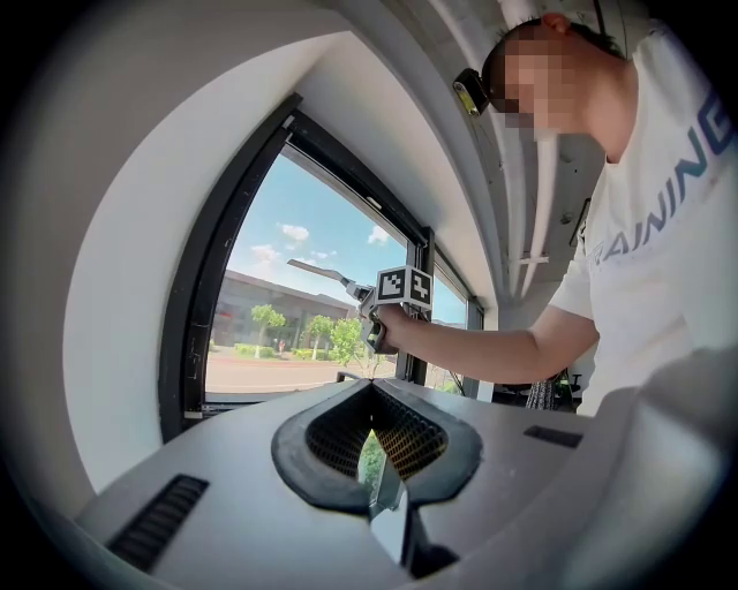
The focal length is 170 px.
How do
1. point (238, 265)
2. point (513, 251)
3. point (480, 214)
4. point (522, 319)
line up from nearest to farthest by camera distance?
point (238, 265) → point (480, 214) → point (513, 251) → point (522, 319)

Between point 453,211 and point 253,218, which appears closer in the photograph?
point 253,218

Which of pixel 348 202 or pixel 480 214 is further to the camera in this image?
pixel 480 214

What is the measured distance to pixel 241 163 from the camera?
10.48 inches

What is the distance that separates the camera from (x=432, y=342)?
28.3 cm

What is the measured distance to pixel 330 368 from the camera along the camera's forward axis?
1.837 ft

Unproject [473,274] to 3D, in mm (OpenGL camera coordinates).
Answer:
(1026, 187, -1576)

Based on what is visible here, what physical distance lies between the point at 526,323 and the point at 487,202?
3322 millimetres

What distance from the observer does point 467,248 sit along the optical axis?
1.14 metres

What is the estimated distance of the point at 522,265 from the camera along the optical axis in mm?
1680

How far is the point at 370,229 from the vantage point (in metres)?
0.74

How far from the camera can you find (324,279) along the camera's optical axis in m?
0.56

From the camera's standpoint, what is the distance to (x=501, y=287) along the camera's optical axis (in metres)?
2.49

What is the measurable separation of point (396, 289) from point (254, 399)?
42.6 centimetres

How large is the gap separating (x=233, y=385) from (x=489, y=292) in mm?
2504

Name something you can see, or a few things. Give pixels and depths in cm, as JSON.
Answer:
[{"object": "squeegee", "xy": [317, 273], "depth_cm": 54.1}]

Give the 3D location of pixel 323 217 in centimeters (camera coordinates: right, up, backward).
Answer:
(-15.9, 26.3, -56.1)

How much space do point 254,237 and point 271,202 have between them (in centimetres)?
12.1
